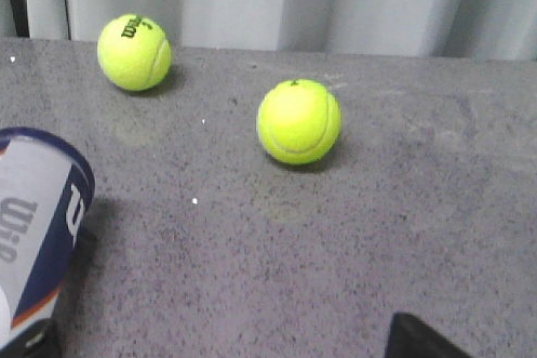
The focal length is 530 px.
narrower than 0.1 meters, the Wilson tennis ball near [299, 115]? Yes or no?
Yes
Depth of the Wilson tennis ball near [299, 115] from the viewer?
0.404 meters
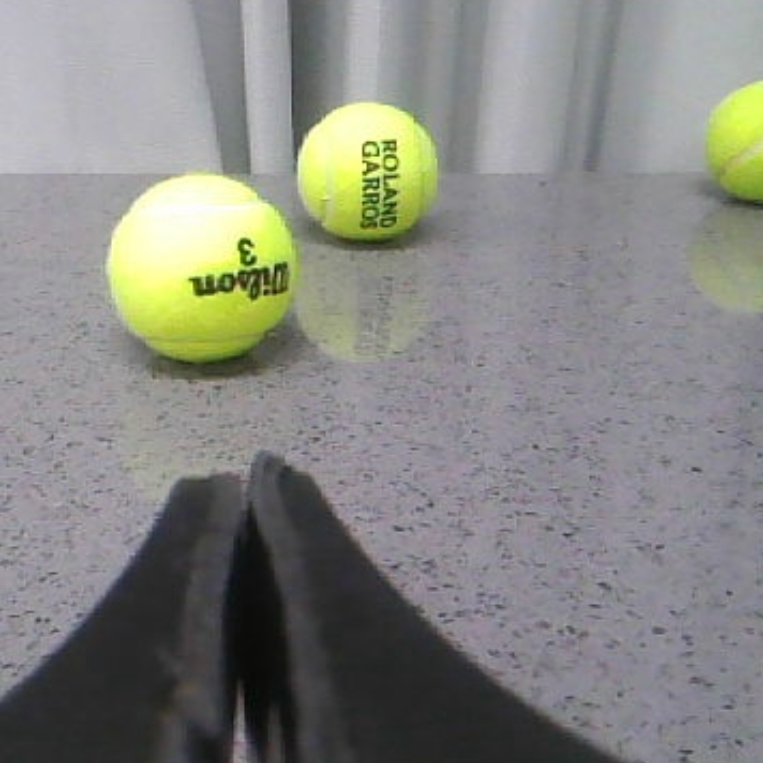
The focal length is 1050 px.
Depth of the Wilson tennis ball near [200, 256] from the viewer?
0.354 meters
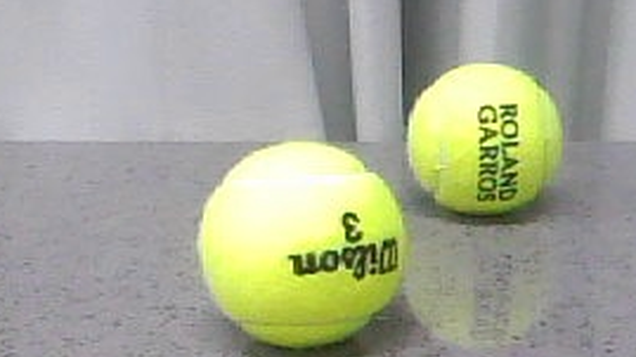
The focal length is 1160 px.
Depth of the Wilson tennis ball near [301, 230] from the viewer?
0.355 meters
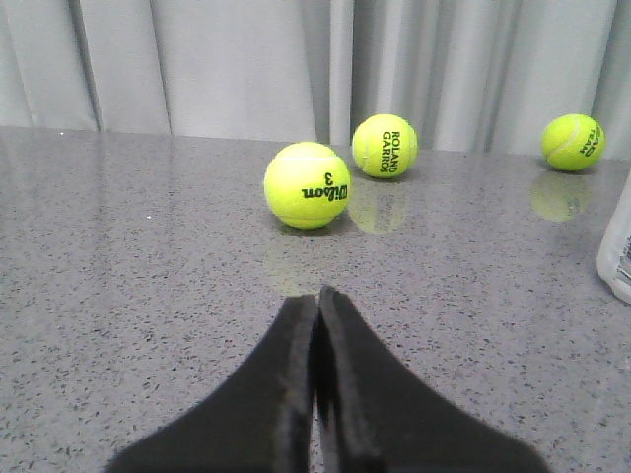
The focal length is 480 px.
Depth of the Wilson tennis ball near [308, 177] from the viewer?
0.352 meters
